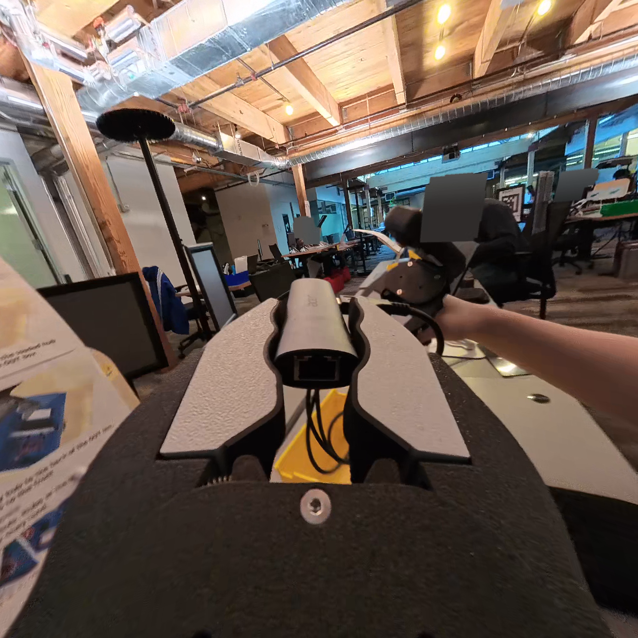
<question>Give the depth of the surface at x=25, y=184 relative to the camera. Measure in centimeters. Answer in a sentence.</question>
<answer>The z-distance from the camera to the surface at x=25, y=184 is 288.6cm.</answer>
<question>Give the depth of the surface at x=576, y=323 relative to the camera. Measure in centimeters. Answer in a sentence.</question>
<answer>The z-distance from the camera to the surface at x=576, y=323 is 230.2cm.</answer>
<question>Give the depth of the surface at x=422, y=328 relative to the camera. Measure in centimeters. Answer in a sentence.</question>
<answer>The z-distance from the camera to the surface at x=422, y=328 is 28.7cm.</answer>
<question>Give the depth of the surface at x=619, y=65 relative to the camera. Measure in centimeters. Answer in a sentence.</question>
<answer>The z-distance from the camera to the surface at x=619, y=65 is 389.5cm.</answer>
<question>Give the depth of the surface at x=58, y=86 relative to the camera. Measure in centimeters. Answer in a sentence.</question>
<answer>The z-distance from the camera to the surface at x=58, y=86 is 212.4cm.</answer>
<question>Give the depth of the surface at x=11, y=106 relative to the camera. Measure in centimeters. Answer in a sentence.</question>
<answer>The z-distance from the camera to the surface at x=11, y=106 is 206.5cm.</answer>
